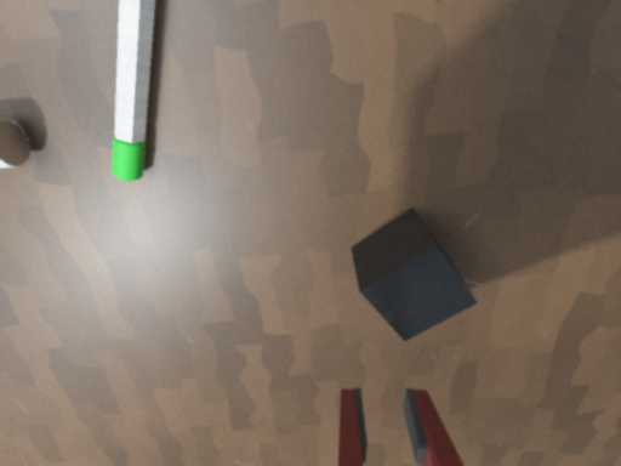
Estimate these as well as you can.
(1) Give me the range from the camera to point (455, 145).
A) 54 millimetres
B) 113 millimetres
C) 12 millimetres
D) 25 millimetres
Solution: B
(2) What's the camera depth reading for point (611, 310)?
A) 237 millimetres
B) 146 millimetres
C) 386 millimetres
Solution: B
(3) Would you say point (508, 227) or the cube at (409, 277) is farther from the camera?
A) the cube at (409, 277)
B) point (508, 227)
Solution: B
(4) Which is more close to camera, point (112, 233) or point (199, 379)?
A) point (199, 379)
B) point (112, 233)
Solution: B
